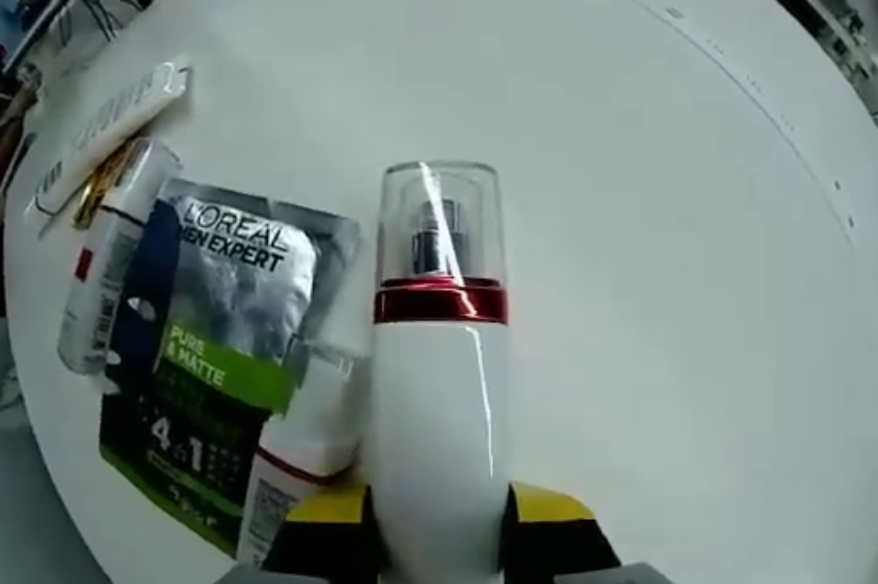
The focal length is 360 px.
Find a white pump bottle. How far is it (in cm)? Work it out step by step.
Location: (435, 415)
Opposite edges: (372, 413), (504, 411)
Size in pixels = √((504 − 372)² + (413 − 411)²) = 132 px
Actual size ≈ 3.7 cm
Distance from the camera = focal length × actual size / size in pixels = 360 × 3.7 / 132 = 10.1 cm
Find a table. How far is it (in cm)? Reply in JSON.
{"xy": [669, 262], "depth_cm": 13.1}
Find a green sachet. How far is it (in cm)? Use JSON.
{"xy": [219, 355], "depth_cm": 12.3}
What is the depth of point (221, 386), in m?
0.12
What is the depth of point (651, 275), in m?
0.13
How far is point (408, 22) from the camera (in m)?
0.15
